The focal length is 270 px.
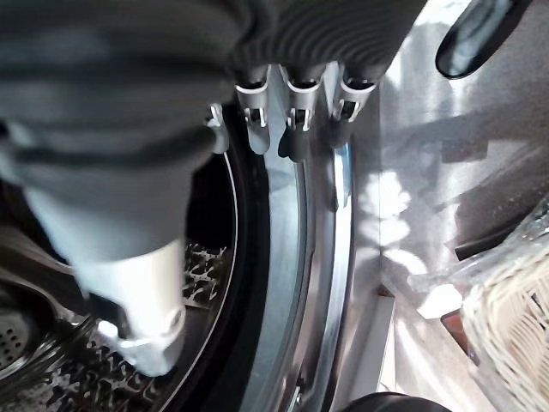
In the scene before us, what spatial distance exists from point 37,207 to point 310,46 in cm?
7.5

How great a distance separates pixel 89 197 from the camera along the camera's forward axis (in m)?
0.060

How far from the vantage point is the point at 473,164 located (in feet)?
1.638

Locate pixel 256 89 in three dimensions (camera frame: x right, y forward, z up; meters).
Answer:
(-0.003, 0.128, 0.061)

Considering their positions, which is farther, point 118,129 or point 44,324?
point 44,324

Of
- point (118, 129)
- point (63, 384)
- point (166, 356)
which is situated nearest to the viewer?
point (118, 129)

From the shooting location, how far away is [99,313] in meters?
0.079

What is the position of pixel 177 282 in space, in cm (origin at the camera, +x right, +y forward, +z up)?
(-2.7, 8.5, -2.0)

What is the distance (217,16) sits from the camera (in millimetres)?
51

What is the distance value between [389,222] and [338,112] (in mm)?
519

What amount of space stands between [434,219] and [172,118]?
0.615 meters

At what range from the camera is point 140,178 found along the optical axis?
62mm

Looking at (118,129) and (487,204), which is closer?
(118,129)

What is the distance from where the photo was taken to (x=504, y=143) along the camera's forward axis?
47.1 cm

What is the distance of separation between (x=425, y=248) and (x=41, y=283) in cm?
75.1

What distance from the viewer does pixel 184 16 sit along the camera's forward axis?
4.7 cm

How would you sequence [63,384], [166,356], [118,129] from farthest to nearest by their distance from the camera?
[63,384]
[166,356]
[118,129]

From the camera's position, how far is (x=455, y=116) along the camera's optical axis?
0.498m

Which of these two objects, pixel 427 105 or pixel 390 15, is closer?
pixel 390 15

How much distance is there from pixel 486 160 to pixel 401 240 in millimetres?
210

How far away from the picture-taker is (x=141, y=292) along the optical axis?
76 mm

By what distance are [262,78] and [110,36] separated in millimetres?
91

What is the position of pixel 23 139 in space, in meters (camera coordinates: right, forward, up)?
(-0.046, 0.052, 0.015)
